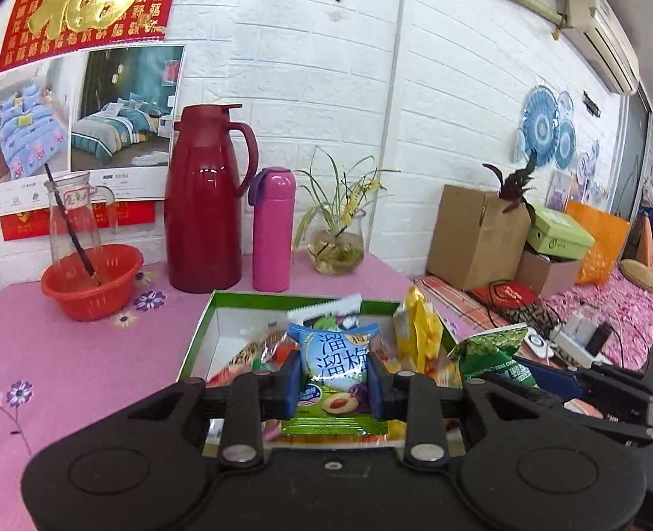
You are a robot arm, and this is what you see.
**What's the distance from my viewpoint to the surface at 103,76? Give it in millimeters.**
368

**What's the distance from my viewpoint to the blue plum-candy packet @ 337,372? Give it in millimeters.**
130

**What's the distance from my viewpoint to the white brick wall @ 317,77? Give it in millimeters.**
552

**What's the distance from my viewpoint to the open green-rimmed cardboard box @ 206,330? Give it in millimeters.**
334

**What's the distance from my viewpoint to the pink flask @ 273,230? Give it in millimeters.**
482

